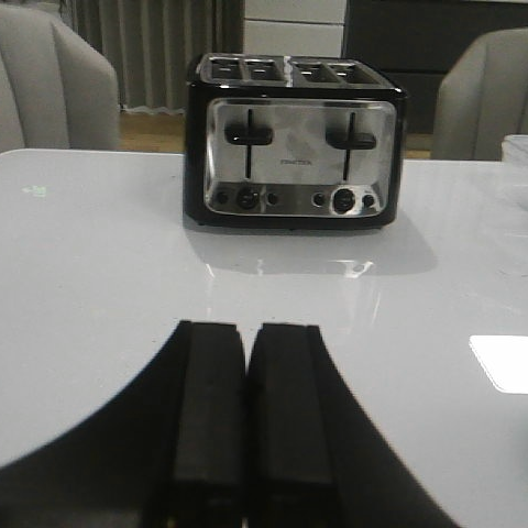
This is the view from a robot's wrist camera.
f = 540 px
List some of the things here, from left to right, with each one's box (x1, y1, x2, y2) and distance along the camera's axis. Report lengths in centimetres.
black and silver toaster: [184, 54, 407, 229], 61.1 cm
black round object: [237, 187, 258, 210], 63.7 cm
black round object: [332, 188, 355, 213], 64.0 cm

